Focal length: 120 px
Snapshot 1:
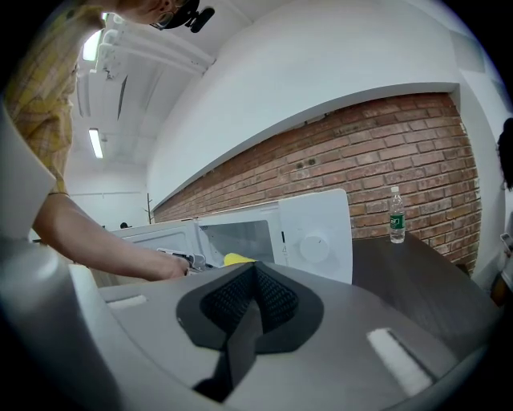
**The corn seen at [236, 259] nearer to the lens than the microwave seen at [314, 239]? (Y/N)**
N

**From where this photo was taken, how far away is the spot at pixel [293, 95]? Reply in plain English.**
The depth of the spot at pixel [293, 95] is 48.9 centimetres.

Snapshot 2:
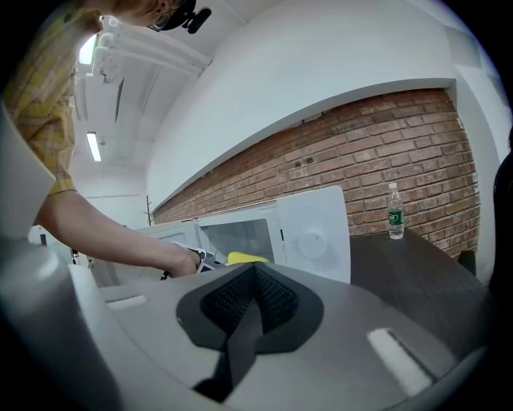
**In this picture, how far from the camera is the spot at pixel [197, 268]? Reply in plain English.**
The spot at pixel [197, 268] sits 21.2 centimetres from the camera.

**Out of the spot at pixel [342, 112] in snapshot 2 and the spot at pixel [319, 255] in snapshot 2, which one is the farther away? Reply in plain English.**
Depth comparison of the spot at pixel [342, 112] in snapshot 2 and the spot at pixel [319, 255] in snapshot 2: the farther is the spot at pixel [342, 112] in snapshot 2.

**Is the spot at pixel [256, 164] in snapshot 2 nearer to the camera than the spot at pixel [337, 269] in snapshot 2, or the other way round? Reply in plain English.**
Measured from the camera, the closer of the spot at pixel [337, 269] in snapshot 2 and the spot at pixel [256, 164] in snapshot 2 is the spot at pixel [337, 269] in snapshot 2.

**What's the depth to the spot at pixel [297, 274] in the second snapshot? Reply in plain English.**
Looking through the camera, the spot at pixel [297, 274] in the second snapshot is about 8.2 centimetres away.

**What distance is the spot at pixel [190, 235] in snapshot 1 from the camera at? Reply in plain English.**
From the lens, the spot at pixel [190, 235] in snapshot 1 is about 36.7 centimetres away.

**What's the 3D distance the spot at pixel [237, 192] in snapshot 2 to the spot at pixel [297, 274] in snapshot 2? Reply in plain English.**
The spot at pixel [237, 192] in snapshot 2 and the spot at pixel [297, 274] in snapshot 2 sit about 86.3 centimetres from each other.

